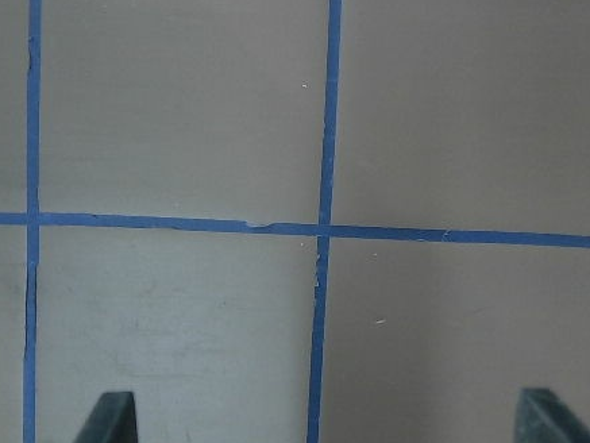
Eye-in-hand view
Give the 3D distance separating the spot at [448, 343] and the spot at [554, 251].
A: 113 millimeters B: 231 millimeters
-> A
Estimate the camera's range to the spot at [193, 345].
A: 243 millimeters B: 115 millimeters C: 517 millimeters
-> C
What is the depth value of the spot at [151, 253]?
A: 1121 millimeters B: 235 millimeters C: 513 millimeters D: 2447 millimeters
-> C
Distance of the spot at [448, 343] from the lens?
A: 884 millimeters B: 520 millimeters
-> B
